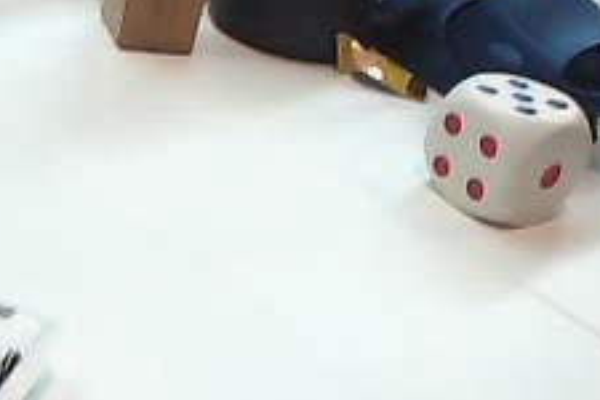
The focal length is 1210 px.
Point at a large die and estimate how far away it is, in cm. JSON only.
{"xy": [508, 140], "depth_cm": 80.6}
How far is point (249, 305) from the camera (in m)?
0.694
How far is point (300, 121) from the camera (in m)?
0.919
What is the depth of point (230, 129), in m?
0.890
